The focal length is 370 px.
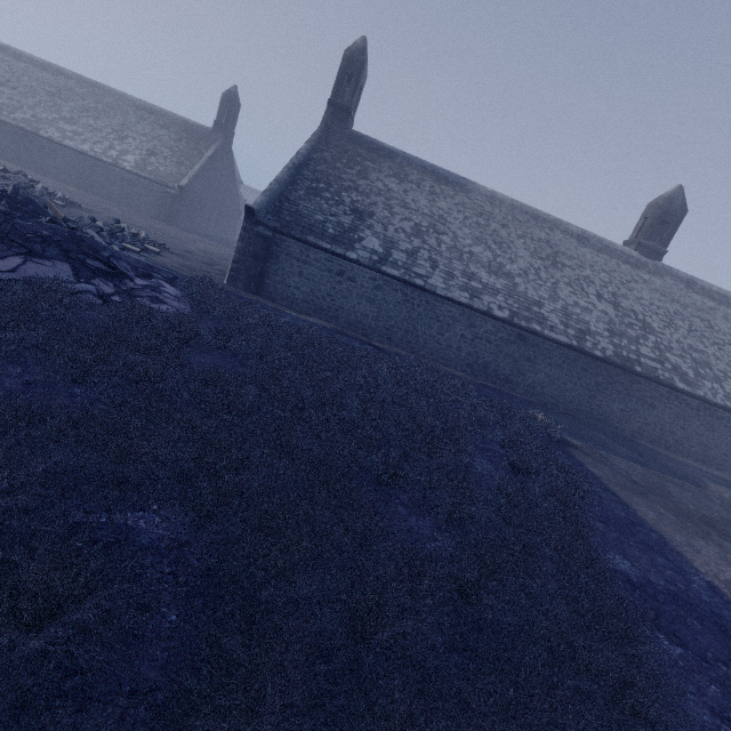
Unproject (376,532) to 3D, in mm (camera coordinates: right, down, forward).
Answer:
(115, 1766, 3857)

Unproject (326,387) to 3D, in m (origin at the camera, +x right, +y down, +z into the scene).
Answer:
(-0.76, 0.43, 7.09)

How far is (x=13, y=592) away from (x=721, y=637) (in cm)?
781

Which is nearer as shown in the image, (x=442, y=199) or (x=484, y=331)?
(x=484, y=331)

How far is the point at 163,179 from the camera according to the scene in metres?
29.5

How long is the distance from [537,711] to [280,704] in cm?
190

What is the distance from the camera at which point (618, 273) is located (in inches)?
782

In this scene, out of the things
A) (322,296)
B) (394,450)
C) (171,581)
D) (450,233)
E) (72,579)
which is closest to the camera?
(72,579)

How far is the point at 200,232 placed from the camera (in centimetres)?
3469

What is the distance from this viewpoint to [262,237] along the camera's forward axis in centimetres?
1477

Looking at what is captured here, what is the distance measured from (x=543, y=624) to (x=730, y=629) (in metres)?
3.99

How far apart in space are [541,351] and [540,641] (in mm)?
14424

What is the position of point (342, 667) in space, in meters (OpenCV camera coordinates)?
(-0.17, 2.19, 2.65)

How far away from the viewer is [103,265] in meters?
9.34

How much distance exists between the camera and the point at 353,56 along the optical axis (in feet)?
59.8

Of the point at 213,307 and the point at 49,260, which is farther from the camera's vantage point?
the point at 213,307

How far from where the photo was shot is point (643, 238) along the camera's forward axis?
20984 mm

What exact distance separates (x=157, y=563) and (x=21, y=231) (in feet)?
31.7

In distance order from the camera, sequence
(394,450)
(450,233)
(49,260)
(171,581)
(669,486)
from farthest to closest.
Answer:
(450,233)
(669,486)
(49,260)
(394,450)
(171,581)

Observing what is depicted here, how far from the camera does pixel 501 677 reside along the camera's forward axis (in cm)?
281

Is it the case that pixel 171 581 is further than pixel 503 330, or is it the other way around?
pixel 503 330

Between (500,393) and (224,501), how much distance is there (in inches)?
542

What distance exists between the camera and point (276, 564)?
9.94 ft
